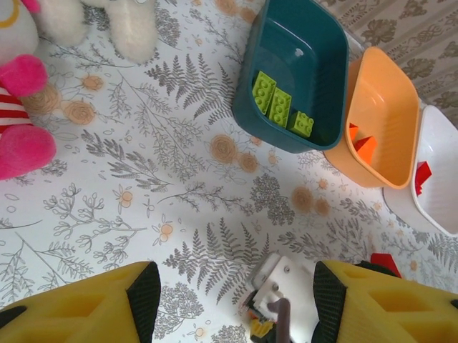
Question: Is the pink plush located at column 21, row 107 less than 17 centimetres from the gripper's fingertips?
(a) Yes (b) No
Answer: (b)

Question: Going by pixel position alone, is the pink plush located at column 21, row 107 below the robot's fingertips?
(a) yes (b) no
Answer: (b)

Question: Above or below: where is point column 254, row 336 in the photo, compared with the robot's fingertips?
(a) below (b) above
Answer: (a)

